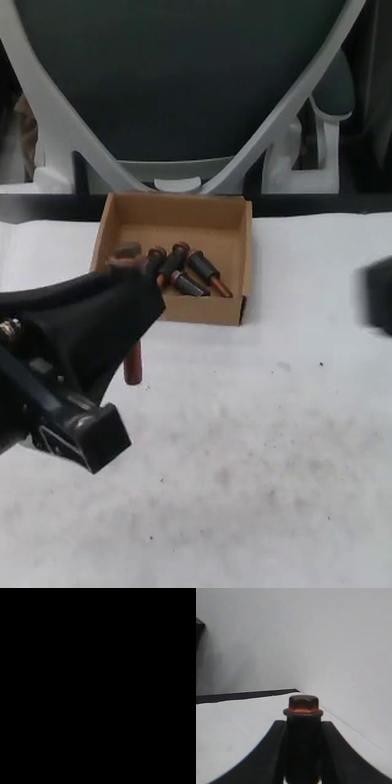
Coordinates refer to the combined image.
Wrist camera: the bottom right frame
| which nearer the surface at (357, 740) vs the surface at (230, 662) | The surface at (357, 740) |
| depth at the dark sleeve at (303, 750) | 107mm |
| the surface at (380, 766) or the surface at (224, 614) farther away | The surface at (224, 614) |
